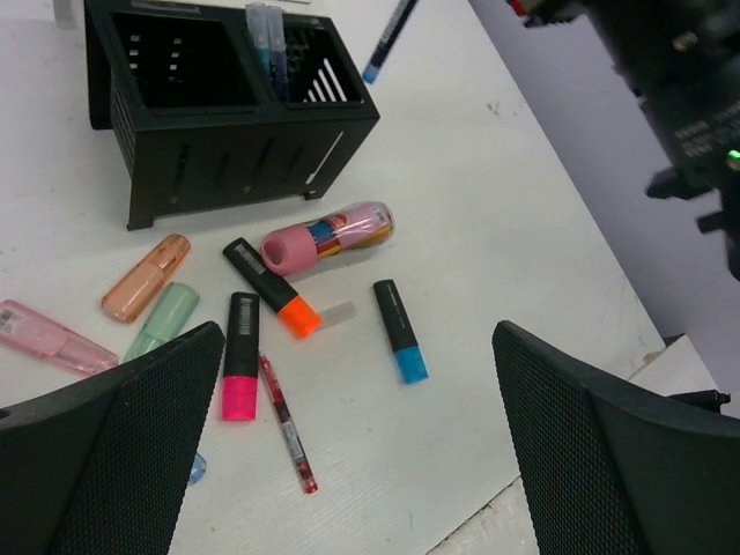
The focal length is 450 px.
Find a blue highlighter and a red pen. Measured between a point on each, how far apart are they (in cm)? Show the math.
Blue highlighter: pixel (401, 335), depth ≈ 43.8 cm
Red pen: pixel (287, 427), depth ≈ 36.1 cm
Offset across the image ≈ 11.6 cm
Depth offset = 43.8 - 36.1 = 7.7 cm
Straight-line distance = sqrt(offset across the image^2 + depth offset^2) = sqrt(11.6^2 + 7.7^2) = 13.9 cm
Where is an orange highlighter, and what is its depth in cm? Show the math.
Location: (279, 295)
Edges: (228, 245), (312, 331)
Span in the image = sqrt((312 - 228)^2 + (331 - 245)^2) = 120 px
Real span ≈ 10.5 cm
Distance from the camera = focal length * real span / span in the image = 450 * 10.5 / 120 = 39.4 cm
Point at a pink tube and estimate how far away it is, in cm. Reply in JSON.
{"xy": [330, 235], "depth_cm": 41.1}
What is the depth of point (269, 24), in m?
0.339
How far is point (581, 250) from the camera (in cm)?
66.5
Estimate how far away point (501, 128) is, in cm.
68.6
